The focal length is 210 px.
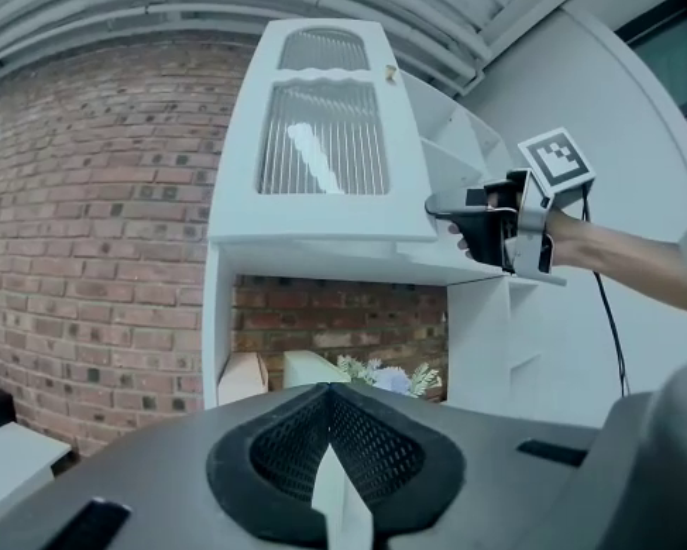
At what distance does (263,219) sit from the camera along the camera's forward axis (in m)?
0.260

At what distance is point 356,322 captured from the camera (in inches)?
25.84

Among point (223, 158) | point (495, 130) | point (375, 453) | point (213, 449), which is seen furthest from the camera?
point (495, 130)

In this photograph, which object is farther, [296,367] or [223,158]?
[296,367]

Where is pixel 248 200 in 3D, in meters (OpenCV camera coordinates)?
(-0.128, -0.102, 0.266)

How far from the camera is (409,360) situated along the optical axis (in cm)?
72.3

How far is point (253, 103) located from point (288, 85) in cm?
8.9

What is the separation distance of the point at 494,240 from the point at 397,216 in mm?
124

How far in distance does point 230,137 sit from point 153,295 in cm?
44.7

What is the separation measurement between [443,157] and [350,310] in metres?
0.521

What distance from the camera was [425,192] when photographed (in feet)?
0.906

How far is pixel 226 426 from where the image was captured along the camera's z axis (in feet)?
0.200

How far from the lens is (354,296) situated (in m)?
0.667

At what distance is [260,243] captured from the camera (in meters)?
0.269

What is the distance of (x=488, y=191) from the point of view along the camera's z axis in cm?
20.5

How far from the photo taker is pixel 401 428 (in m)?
0.065

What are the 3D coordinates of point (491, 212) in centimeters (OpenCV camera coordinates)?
(16.3, -6.9, 20.7)

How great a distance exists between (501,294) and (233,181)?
68.6 cm

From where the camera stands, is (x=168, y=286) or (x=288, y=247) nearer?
(x=288, y=247)

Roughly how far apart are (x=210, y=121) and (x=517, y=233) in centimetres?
86.7

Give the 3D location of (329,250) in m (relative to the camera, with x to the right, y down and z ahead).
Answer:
(-0.021, -0.038, 0.321)

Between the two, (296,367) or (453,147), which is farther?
(453,147)

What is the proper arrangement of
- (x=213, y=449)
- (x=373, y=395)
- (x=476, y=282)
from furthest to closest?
(x=476, y=282)
(x=373, y=395)
(x=213, y=449)
